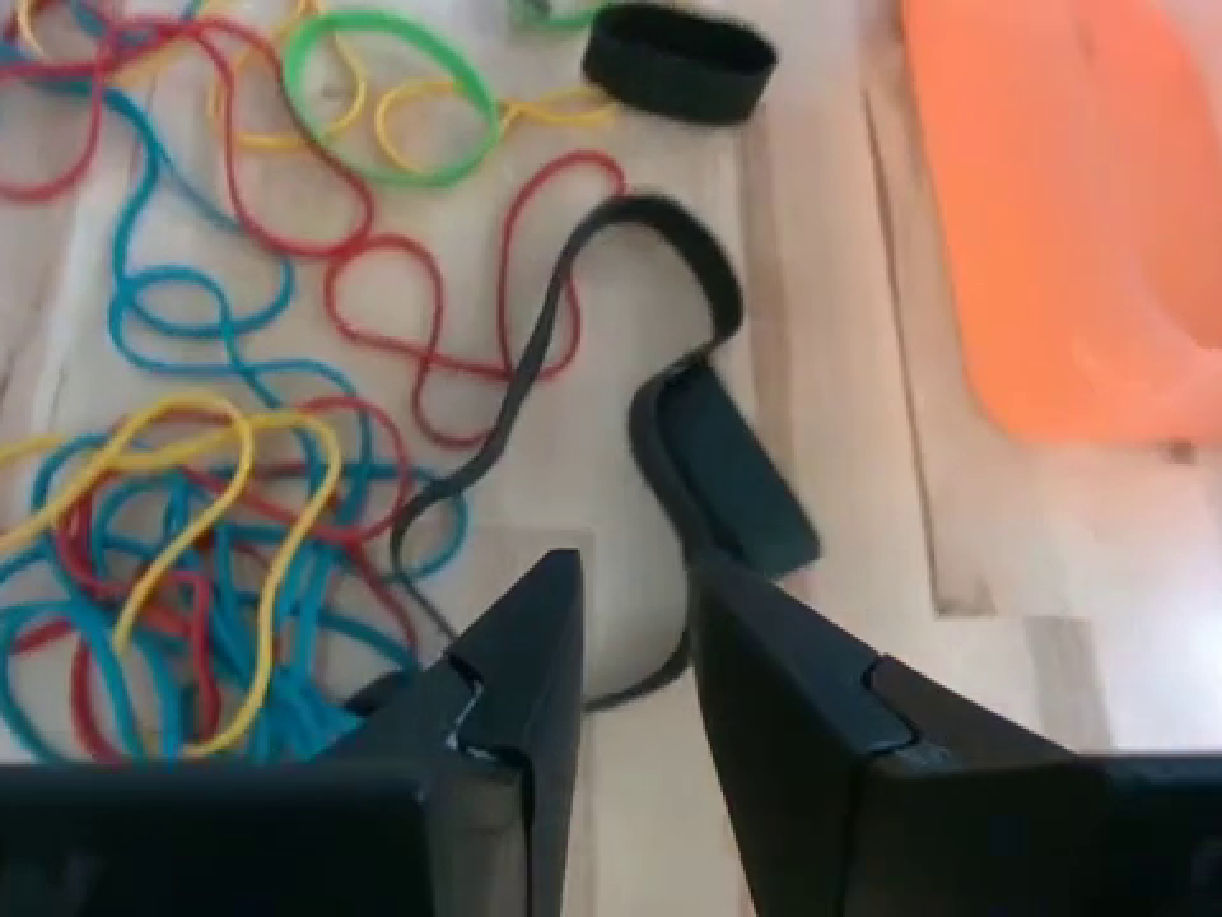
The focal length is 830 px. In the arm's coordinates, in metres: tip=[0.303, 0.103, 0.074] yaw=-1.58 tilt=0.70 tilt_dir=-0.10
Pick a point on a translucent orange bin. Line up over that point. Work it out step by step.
Translucent orange bin: at (1126, 347)
Where the gripper would land: (591, 660)
Offset right in the picture ≈ 0.108 m
Offset up in the picture ≈ 0.060 m
Picture right, in the arm's axes = (cos(yaw), sin(yaw)) = (cos(-1.58), sin(-1.58)) = (-0.009, -1.000)
Picture up, in the arm's axes = (-sin(yaw), cos(yaw)) = (1.000, -0.009)
Move = offset right × picture right + offset up × picture up = 0.108 × (-0.009, -1.000) + 0.060 × (1.000, -0.009) = (0.059, -0.109) m
Target = tip + move = (0.303, 0.103) + (0.059, -0.109) = (0.362, -0.006) m
Distance to move = √(0.059² + (-0.109)²) = 0.124 m
Lined up to begin with (within 0.02 m)? 0.124 ≥ 0.02, so no
